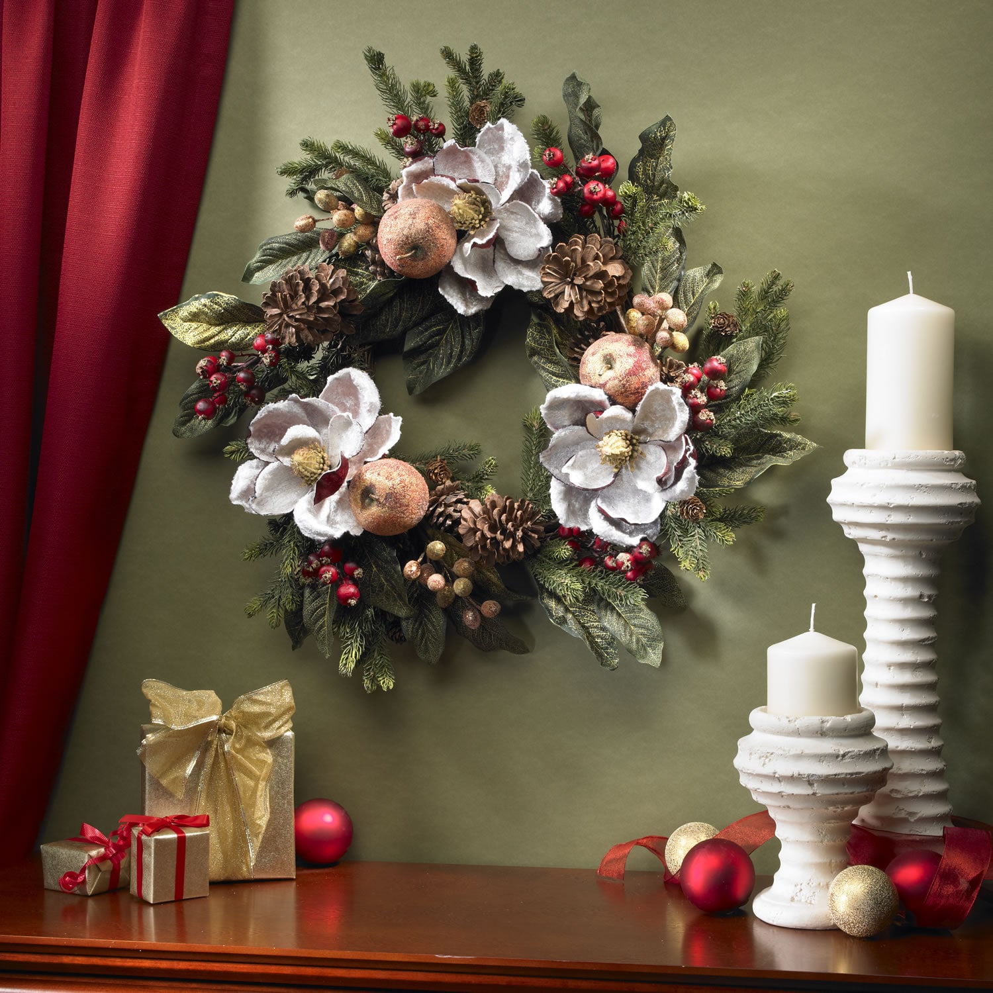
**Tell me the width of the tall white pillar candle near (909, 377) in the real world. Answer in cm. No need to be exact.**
7 centimetres.

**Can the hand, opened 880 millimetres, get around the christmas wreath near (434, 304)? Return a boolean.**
True

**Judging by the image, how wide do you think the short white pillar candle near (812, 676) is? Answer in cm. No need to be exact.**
7 centimetres.

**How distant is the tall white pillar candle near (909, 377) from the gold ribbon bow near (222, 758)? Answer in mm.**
698 millimetres.

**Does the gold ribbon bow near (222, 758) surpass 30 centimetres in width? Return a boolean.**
False

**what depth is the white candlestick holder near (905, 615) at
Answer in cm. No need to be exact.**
134 centimetres.

